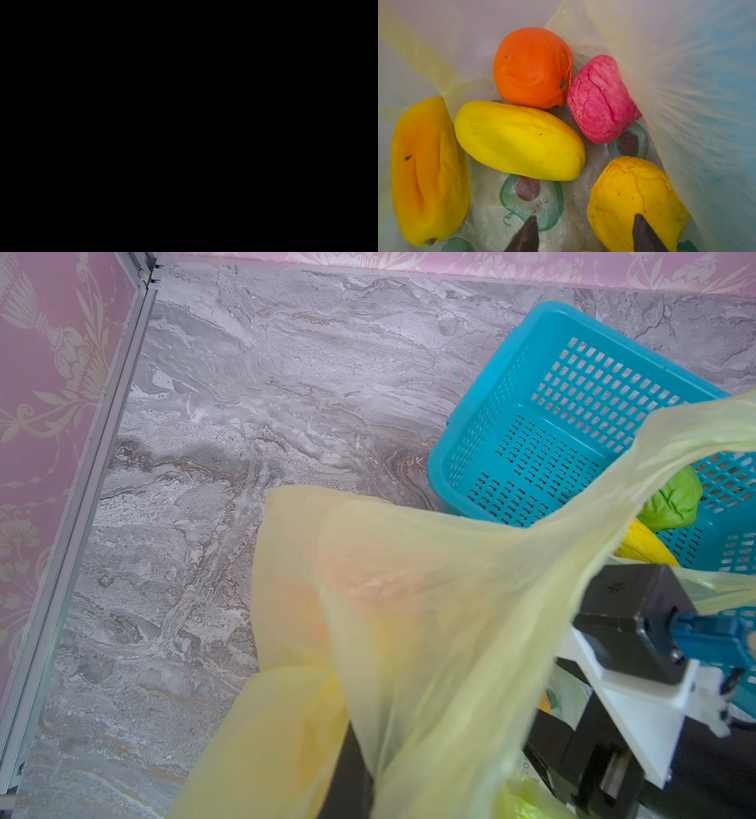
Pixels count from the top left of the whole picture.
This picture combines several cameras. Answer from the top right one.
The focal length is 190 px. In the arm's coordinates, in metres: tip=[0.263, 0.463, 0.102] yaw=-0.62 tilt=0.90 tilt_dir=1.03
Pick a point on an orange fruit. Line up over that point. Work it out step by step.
Orange fruit: at (531, 67)
Where the gripper would land: (587, 220)
Gap right in the picture ≈ -0.044 m
Gap up in the picture ≈ 0.108 m
Picture right, in the arm's axes = (cos(yaw), sin(yaw)) = (cos(-0.62), sin(-0.62)) = (0.814, -0.581)
Picture up, in the arm's axes = (-sin(yaw), cos(yaw)) = (0.581, 0.814)
Move = gap right · picture right + gap up · picture up = -0.044 · (0.814, -0.581) + 0.108 · (0.581, 0.814) = (0.027, 0.113) m
Goal = tip + move = (0.263, 0.463) + (0.027, 0.113) = (0.290, 0.576) m
Length of the move = √(0.027² + 0.113²) = 0.116 m
Lined up before the move (within 0.02 m)? 0.116 ≥ 0.02, so no
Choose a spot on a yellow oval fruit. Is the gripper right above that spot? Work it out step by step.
Yellow oval fruit: at (631, 198)
Where the gripper would land: (587, 220)
Gap right in the picture ≈ 0.028 m
Gap up in the picture ≈ 0.012 m
Picture right, in the arm's axes = (cos(yaw), sin(yaw)) = (cos(-0.62), sin(-0.62)) = (0.814, -0.581)
Picture up, in the arm's axes = (-sin(yaw), cos(yaw)) = (0.581, 0.814)
Move = gap right · picture right + gap up · picture up = 0.028 · (0.814, -0.581) + 0.012 · (0.581, 0.814) = (0.030, -0.006) m
Goal = tip + move = (0.263, 0.463) + (0.030, -0.006) = (0.293, 0.457) m
Length of the move = √(0.030² + (-0.006)²) = 0.031 m
Lined up (within 0.02 m)? 0.031 ≥ 0.02, so no
